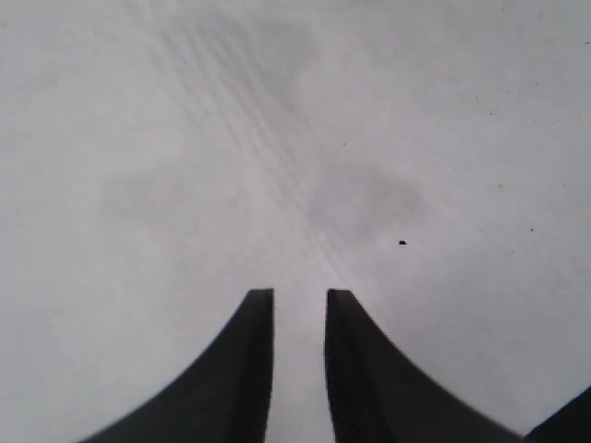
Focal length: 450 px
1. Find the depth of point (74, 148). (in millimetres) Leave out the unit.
331
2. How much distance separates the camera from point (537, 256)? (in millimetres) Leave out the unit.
298
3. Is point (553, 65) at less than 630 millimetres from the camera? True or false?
True.
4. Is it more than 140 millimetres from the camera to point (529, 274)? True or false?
True.
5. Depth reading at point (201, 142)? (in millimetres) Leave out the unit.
319
